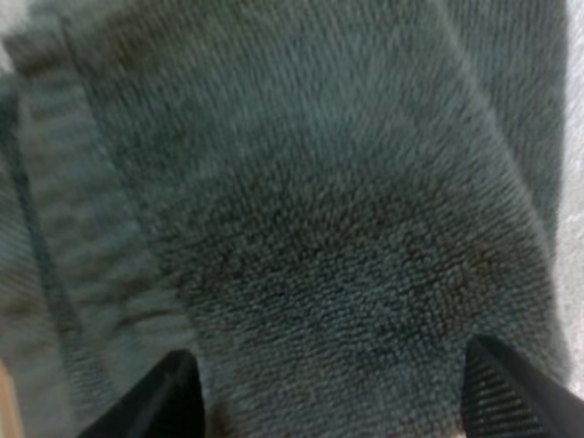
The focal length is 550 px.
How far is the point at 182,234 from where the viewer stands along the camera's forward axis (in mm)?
117

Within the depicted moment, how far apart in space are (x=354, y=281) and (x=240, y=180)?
1.67 inches

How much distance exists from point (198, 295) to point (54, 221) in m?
0.03

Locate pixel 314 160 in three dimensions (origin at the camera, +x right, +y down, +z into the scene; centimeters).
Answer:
(0.2, -1.8, 14.3)

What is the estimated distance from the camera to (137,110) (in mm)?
118

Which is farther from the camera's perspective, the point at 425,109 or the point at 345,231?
the point at 425,109

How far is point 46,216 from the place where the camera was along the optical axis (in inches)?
4.61

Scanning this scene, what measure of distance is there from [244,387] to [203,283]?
0.02m

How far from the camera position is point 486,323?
0.12 metres

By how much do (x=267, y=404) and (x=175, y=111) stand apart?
0.240 ft

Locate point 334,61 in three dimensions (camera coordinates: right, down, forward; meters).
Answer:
(0.007, -0.041, 0.138)

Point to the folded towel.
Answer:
(319, 182)

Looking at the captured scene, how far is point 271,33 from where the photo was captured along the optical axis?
5.12 inches

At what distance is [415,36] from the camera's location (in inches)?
5.66

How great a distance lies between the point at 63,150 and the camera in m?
0.12

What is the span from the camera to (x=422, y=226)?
0.12 metres
